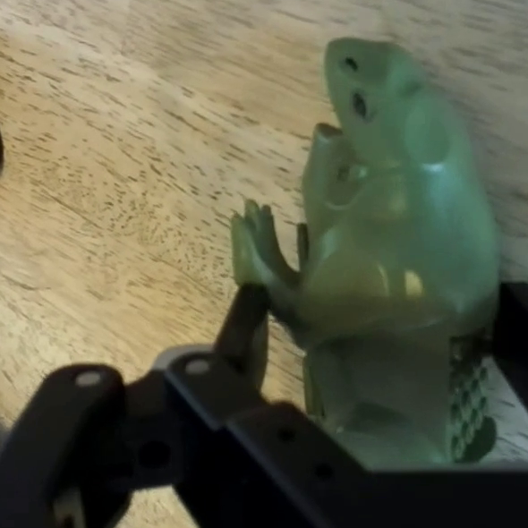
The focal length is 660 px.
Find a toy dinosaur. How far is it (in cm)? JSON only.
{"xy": [387, 302], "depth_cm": 14.2}
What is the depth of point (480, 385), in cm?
16.3
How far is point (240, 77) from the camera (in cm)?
20.6
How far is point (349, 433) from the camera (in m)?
0.150
